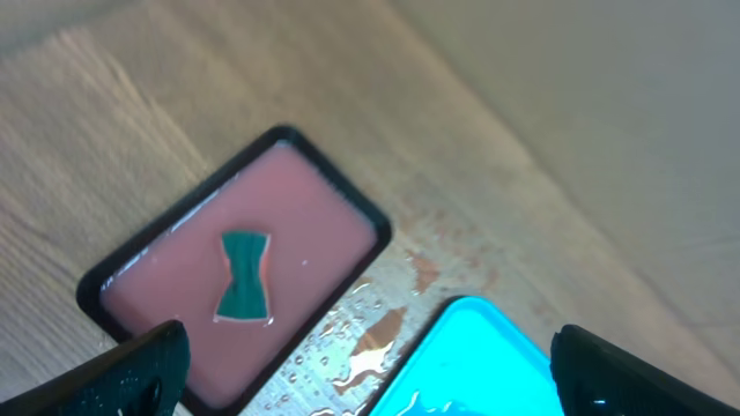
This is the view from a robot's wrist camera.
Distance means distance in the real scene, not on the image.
I'm wondering how far the point at (197, 29) is from the point at (598, 76).
Answer: 0.498 m.
I'm wondering how far the point at (75, 310) is from the point at (78, 23).
Answer: 0.321 m.
I'm wondering how far the point at (82, 53) is from the point at (448, 286).
Answer: 0.506 m.
